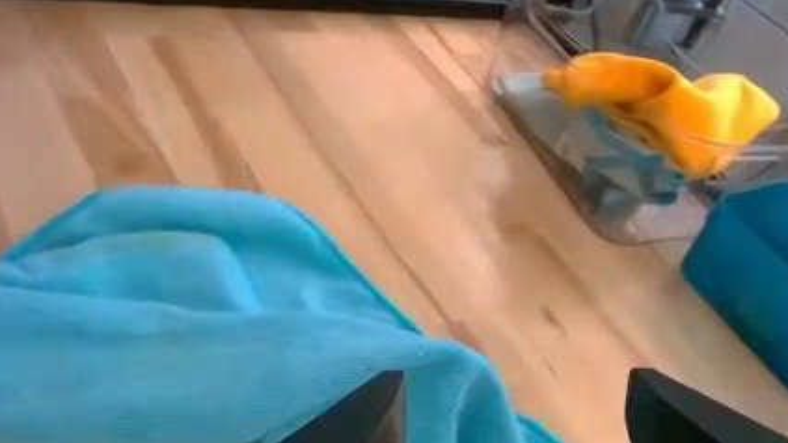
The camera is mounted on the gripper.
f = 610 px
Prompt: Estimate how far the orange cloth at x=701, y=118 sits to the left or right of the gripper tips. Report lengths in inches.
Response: Right by 6 inches.

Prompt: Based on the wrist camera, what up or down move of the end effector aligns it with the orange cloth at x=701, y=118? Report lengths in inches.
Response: Up by 1 inch.

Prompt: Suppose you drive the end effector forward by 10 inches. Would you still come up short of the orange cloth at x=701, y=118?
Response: Yep.

